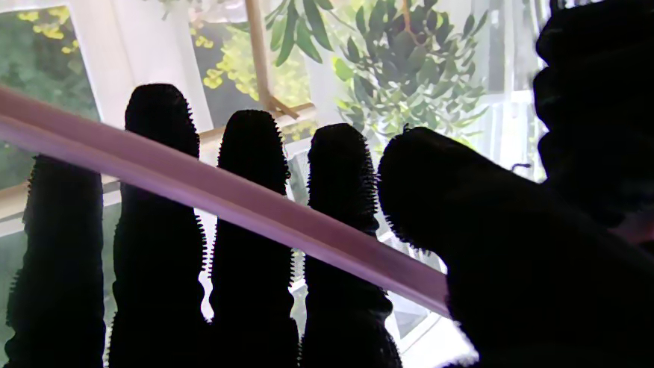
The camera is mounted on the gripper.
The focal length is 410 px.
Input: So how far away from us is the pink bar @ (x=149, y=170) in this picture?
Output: 2.9 inches
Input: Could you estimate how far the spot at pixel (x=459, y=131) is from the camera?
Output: 31.4 inches
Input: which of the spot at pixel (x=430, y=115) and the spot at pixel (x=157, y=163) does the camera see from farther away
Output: The spot at pixel (x=430, y=115)
